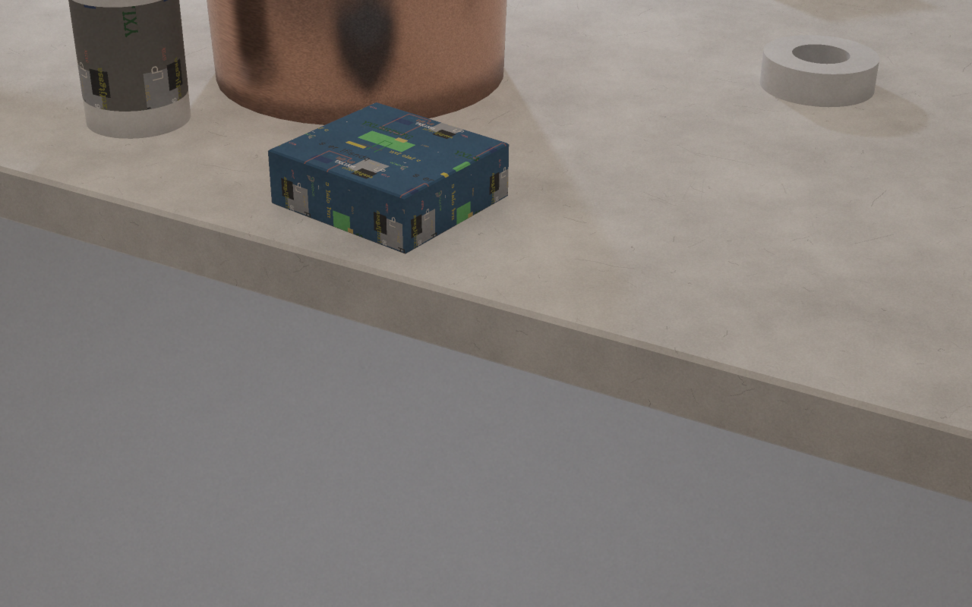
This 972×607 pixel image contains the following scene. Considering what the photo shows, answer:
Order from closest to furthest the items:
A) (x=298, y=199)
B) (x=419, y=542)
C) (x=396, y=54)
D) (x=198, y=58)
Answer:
(x=298, y=199) → (x=396, y=54) → (x=198, y=58) → (x=419, y=542)

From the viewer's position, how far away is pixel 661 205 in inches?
25.83

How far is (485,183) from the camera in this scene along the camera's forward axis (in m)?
0.643

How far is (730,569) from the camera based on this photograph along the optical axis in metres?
1.659

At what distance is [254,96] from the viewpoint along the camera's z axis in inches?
29.36

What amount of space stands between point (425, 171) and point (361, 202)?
32mm

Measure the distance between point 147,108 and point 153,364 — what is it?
1.375 m

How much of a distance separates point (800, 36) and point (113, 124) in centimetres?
38.8

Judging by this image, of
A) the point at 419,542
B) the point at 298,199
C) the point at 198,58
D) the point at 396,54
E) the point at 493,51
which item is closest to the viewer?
the point at 298,199

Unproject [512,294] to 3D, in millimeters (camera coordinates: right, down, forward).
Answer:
(11, -4, 581)

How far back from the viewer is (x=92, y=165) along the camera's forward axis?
690mm

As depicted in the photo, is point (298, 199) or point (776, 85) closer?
point (298, 199)

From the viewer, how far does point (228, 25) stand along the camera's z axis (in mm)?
737

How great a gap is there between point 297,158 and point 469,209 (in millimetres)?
81

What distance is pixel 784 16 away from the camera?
0.899 m

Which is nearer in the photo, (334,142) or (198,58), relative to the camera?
(334,142)

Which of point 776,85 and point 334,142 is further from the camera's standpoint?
point 776,85

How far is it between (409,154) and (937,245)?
24.0cm

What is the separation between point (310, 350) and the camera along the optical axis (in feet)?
6.805

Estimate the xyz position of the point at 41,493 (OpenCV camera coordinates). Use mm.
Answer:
(-563, 241, 1772)

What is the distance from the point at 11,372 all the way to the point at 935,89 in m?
1.561

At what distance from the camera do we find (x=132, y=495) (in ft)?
5.807

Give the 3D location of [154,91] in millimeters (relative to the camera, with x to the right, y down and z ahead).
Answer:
(-168, -108, 710)
